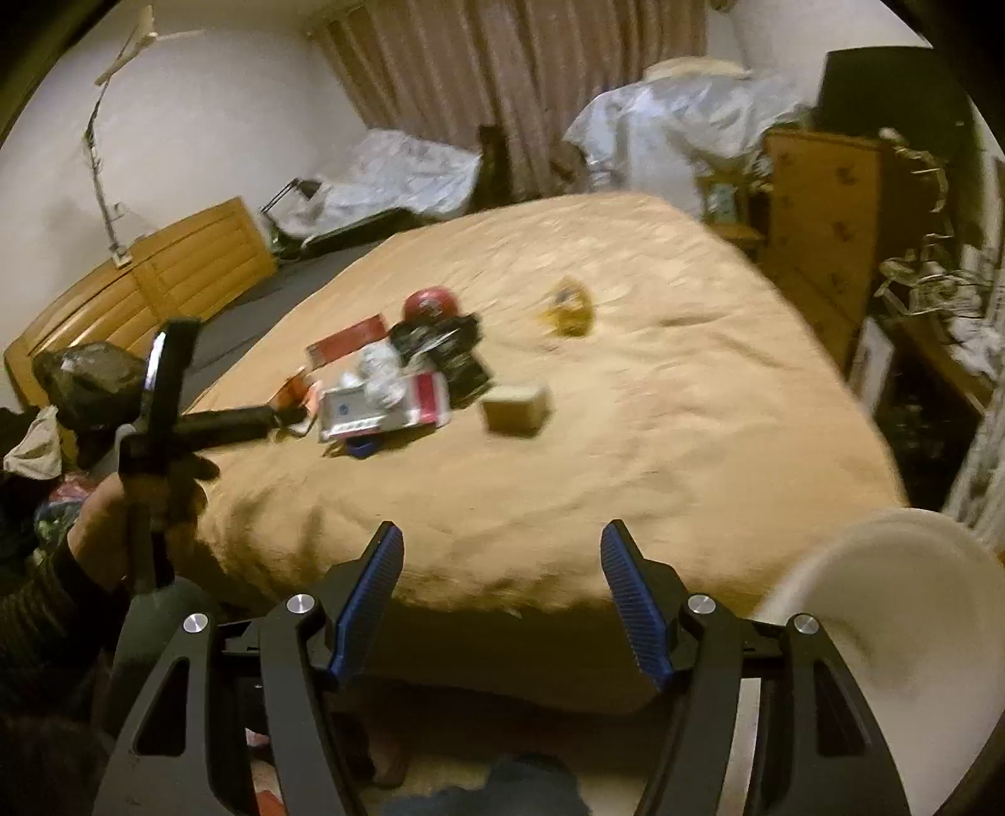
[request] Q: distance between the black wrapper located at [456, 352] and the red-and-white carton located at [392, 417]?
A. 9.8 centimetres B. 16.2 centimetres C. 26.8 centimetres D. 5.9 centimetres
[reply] A.
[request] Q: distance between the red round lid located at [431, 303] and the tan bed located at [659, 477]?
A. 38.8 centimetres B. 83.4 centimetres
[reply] A.
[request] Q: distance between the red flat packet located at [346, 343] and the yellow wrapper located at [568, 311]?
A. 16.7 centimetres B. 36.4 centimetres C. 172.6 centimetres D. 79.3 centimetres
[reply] B.
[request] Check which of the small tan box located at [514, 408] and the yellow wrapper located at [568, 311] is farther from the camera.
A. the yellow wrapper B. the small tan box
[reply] A.
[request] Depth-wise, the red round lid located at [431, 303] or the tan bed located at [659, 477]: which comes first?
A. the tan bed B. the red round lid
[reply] A.
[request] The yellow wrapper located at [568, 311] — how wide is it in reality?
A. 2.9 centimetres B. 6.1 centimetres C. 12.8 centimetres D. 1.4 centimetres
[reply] B.
